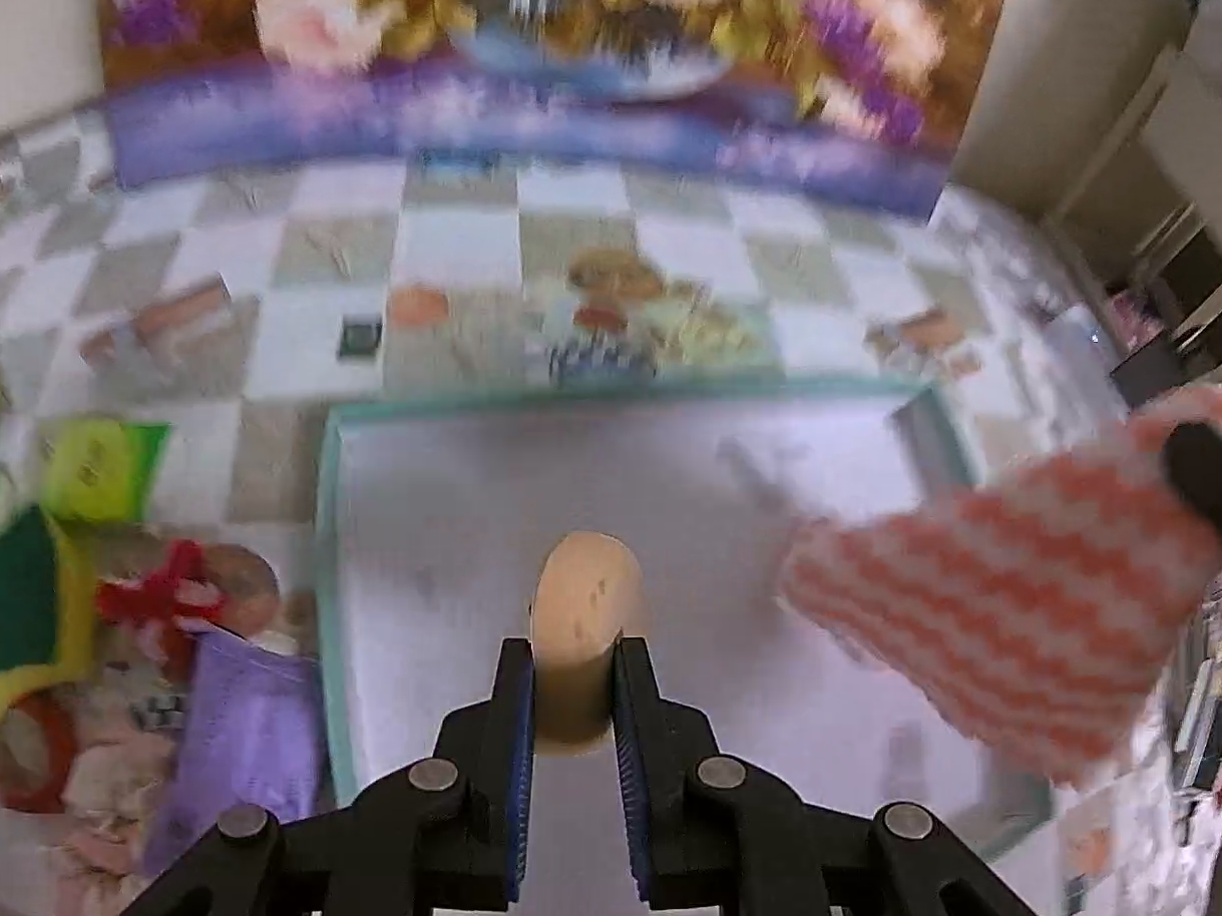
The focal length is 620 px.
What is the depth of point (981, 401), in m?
0.325
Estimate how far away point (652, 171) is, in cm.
35.5
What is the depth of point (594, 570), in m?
0.120
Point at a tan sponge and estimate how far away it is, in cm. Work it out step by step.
Pixel: (584, 613)
Edges: (584, 531), (584, 750)
Apparent size = 750 - 531 = 219 px
True size ≈ 4.5 cm
Depth = focal length * true size / apparent size = 620 * 4.5 / 219 = 12.7 cm
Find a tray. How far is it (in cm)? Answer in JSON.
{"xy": [930, 403], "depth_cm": 28.1}
